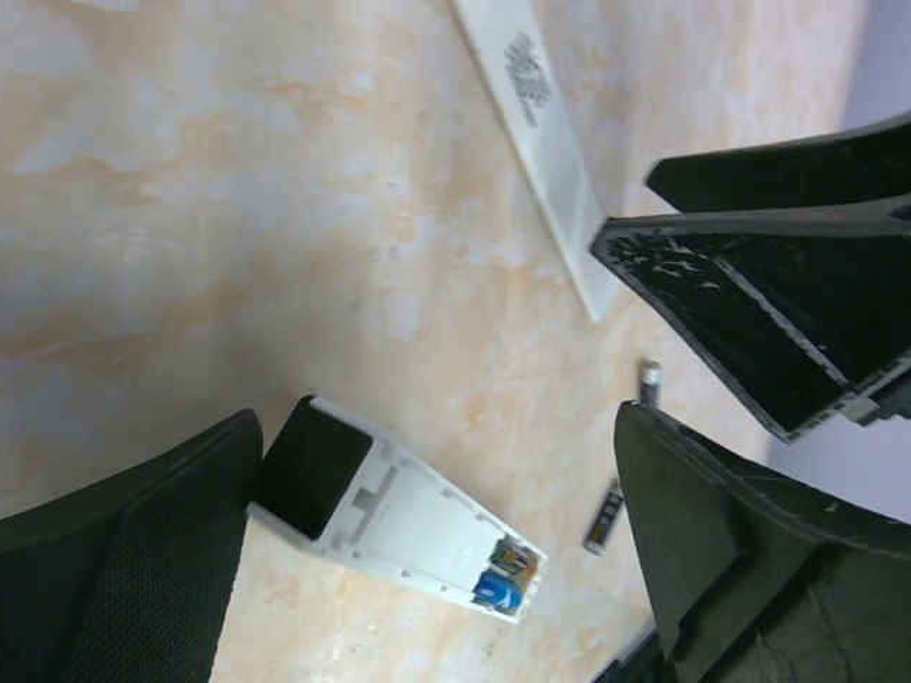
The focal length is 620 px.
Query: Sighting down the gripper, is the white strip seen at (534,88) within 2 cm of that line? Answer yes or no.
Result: No.
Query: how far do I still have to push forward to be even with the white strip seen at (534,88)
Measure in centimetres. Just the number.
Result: 11.5
